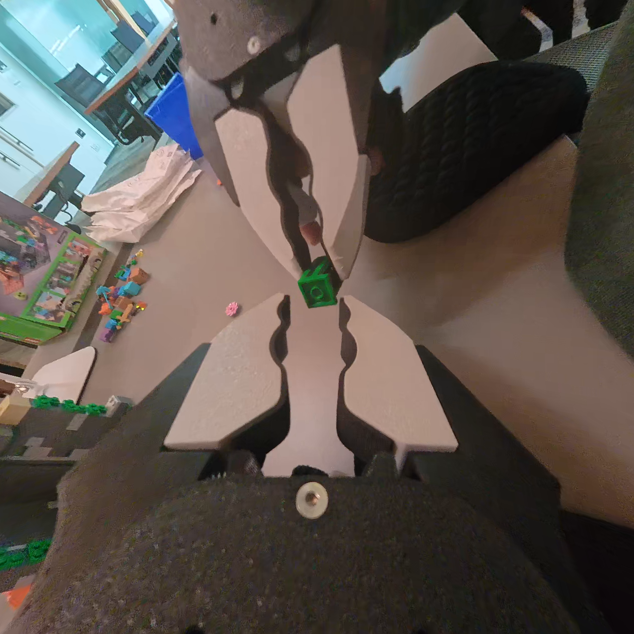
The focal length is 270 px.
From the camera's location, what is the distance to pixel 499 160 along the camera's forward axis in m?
0.184

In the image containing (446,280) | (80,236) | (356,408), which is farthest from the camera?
(80,236)

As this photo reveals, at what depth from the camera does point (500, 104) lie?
0.201 m

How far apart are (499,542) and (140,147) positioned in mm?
5497

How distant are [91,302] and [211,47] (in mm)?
488

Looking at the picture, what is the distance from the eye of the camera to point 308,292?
0.444ft

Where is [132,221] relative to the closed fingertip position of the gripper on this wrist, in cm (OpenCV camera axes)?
(-29.9, -14.7, 29.0)

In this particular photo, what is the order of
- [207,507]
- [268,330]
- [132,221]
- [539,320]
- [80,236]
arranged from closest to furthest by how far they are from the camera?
[207,507] < [268,330] < [539,320] < [132,221] < [80,236]

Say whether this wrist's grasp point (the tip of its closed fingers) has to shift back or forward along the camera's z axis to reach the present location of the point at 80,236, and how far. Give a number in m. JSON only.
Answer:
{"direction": "forward", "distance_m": 0.359}

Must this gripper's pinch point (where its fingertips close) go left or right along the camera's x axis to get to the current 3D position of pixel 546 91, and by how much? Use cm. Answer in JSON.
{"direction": "right", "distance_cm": 16.3}

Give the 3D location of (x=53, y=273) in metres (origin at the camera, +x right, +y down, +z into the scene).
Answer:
(-0.444, -0.074, 0.449)

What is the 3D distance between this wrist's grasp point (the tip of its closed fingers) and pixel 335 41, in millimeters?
106

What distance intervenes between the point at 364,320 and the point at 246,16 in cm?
13.4

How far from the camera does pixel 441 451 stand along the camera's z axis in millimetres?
62

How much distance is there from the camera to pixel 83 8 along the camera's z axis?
3921 millimetres

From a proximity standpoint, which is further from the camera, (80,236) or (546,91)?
(80,236)

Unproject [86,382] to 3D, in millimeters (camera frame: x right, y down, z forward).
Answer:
(-295, 84, 340)

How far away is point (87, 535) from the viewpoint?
4.7 centimetres

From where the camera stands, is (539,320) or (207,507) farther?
(539,320)

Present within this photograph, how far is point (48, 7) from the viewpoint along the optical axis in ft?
12.549

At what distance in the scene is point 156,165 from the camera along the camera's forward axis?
0.502 m

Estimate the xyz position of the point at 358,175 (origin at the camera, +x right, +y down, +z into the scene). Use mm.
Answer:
(18, -61, 114)

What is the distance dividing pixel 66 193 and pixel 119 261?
168.3cm

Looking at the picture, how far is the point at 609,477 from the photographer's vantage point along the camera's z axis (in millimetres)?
109

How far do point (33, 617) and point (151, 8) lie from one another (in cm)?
690.5

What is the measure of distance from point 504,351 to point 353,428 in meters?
0.122

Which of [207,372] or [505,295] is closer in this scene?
[207,372]
